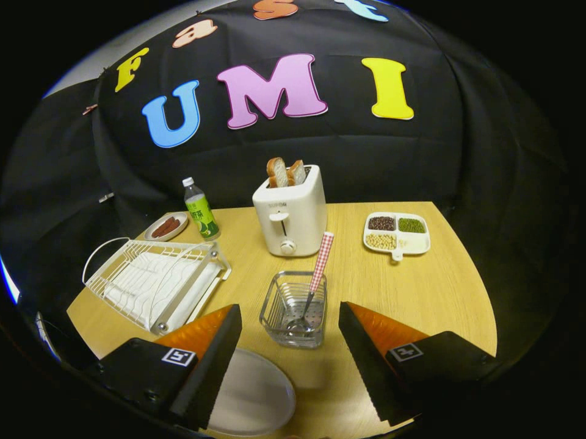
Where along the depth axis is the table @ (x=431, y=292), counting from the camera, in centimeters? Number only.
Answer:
26.9
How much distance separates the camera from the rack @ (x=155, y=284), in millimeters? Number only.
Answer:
402
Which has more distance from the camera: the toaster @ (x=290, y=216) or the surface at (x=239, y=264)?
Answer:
surface at (x=239, y=264)
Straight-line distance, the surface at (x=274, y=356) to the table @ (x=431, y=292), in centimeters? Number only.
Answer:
29.2
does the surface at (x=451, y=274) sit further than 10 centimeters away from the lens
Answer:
Yes.
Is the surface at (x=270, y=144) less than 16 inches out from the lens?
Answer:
No.
